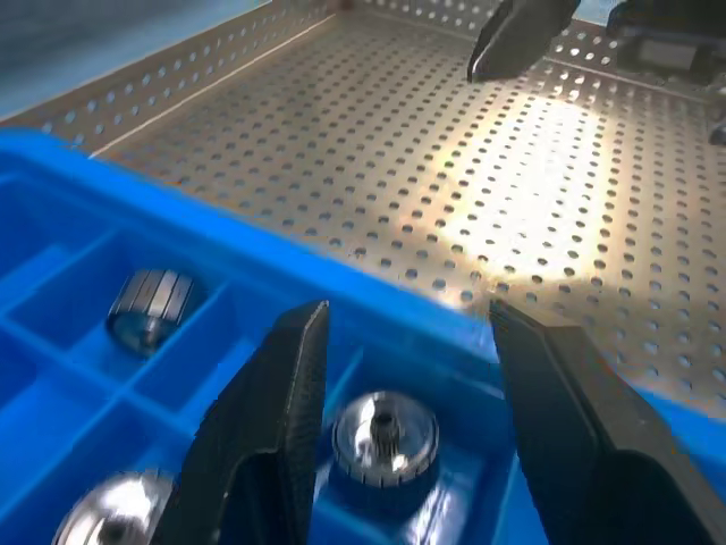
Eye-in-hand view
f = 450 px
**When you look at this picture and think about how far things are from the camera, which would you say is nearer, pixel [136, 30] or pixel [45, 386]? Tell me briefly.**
Pixel [45, 386], it seems.

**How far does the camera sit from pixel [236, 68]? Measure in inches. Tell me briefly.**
Depth: 14.5 in.

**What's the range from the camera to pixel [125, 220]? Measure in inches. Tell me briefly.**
About 6.6 in from the camera.

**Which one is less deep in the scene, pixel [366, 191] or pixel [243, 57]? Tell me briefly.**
Pixel [366, 191] is in front.

